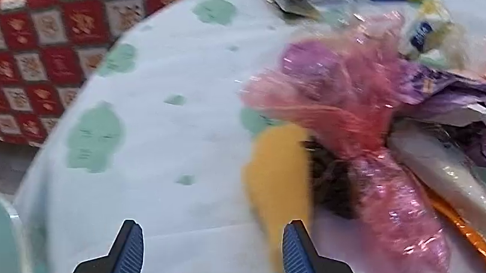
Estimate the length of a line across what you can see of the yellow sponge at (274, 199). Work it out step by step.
Physical size ≈ 2.7 cm
Edges: (250, 201), (310, 198)
Size in pixels = √((310 − 250)² + (201 − 198)²) = 60 px
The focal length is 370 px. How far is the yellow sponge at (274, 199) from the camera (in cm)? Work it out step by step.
Depth = focal length × physical size / size in pixels = 370 × 2.7 / 60 = 16.7 cm
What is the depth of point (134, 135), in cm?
23.8
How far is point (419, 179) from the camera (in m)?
0.166
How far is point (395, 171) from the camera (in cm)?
14.2
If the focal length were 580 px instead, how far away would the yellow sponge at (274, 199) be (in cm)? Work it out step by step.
Depth = focal length × physical size / size in pixels = 580 × 2.7 / 60 = 26.1 cm
